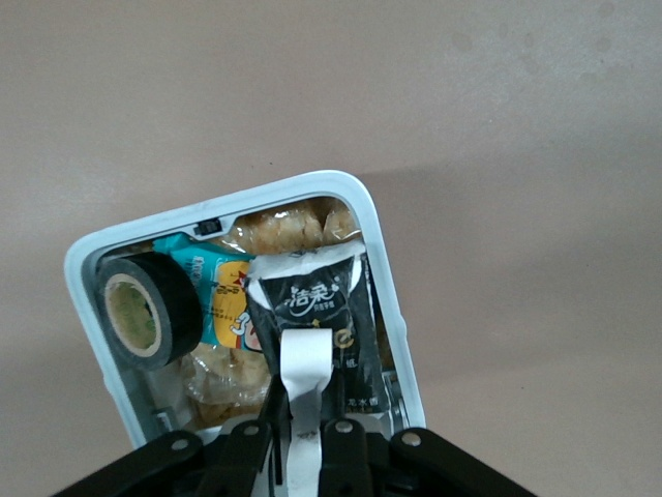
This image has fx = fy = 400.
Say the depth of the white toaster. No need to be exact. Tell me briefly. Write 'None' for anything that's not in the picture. None
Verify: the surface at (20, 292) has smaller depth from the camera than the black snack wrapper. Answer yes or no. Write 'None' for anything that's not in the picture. no
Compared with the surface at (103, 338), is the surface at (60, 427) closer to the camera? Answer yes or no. no
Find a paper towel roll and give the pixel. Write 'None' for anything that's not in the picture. None
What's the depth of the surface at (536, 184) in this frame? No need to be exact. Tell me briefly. 27 cm.
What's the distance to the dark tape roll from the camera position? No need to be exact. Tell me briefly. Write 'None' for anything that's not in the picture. Around 19 cm.
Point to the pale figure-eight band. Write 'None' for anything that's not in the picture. None
